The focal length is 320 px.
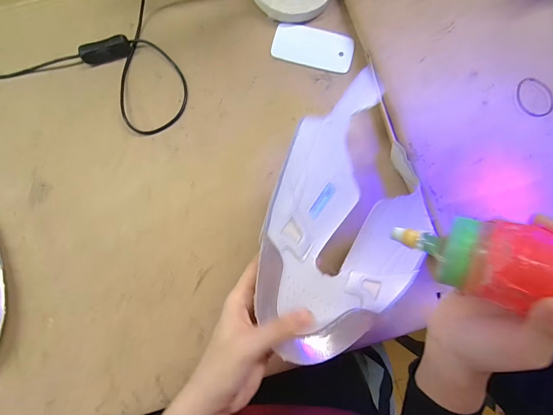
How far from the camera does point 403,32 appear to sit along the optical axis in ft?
1.272

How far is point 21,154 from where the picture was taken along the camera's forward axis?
0.390 meters

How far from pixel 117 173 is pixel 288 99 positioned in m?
0.230

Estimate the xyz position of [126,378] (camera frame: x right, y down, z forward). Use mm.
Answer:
(-166, 188, 353)

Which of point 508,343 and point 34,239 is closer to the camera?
point 508,343

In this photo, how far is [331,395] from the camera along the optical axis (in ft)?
1.688

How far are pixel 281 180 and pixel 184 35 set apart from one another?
10.81 inches

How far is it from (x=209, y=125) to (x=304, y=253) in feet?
0.695

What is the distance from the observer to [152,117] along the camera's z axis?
399 millimetres

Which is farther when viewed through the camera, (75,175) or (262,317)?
(75,175)

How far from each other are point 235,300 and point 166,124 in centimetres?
24.5

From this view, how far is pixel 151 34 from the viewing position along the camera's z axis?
1.347 ft

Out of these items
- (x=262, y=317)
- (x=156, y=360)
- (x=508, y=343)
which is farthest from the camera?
(x=156, y=360)

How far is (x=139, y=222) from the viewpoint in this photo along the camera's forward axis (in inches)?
14.96

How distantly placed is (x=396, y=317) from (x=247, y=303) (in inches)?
6.89

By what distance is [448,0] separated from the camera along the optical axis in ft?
1.298

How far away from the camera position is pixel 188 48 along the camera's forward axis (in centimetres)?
41.1

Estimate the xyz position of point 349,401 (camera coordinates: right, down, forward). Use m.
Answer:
(0.117, 0.309, 0.510)

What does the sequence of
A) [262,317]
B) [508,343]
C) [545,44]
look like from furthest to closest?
[545,44] > [262,317] > [508,343]

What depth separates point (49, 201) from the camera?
0.384m

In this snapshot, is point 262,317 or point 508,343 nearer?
point 508,343

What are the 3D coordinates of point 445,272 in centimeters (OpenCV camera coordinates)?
(10.4, 4.0, 19.6)

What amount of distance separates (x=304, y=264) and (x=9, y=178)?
1.211 ft
